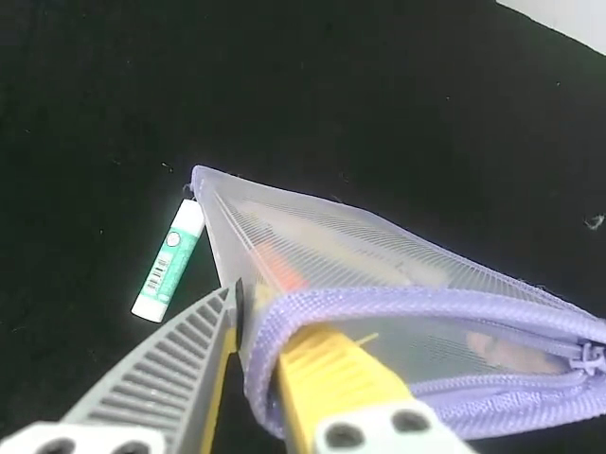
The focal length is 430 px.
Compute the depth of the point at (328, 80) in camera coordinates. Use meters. Maybe 0.342 meters.
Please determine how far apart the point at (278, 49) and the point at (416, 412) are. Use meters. Close to 0.308 meters.
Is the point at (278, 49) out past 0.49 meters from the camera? no
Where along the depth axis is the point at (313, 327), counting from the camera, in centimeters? I'd estimate 10.7 centimeters.
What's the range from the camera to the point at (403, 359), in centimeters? About 14.2 centimeters.
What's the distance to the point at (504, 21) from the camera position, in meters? 0.393 meters, roughly.
